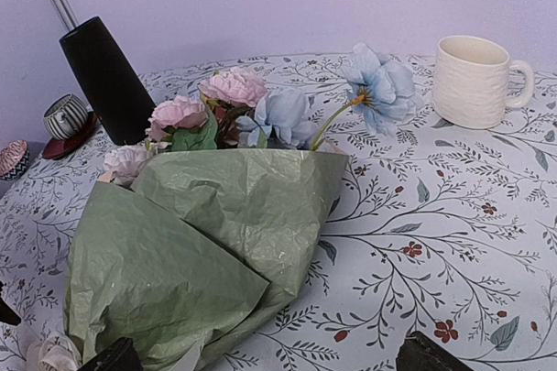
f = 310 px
Query: To grab the cream mug from the side while staying clear of the flowers seen at (232, 87), approach from its left or right side, camera's view?
Result: Right
Query: Imagine looking back at the camera from the far side of the scene. Would the flowers seen at (232, 87) be on your left or right compared to the cream mug?
Result: Right
Query: To push the sage-green paper seen at (173, 255) off the nearer of the photo's left and right edges, which side of it do I poke, left or right?
Result: Right
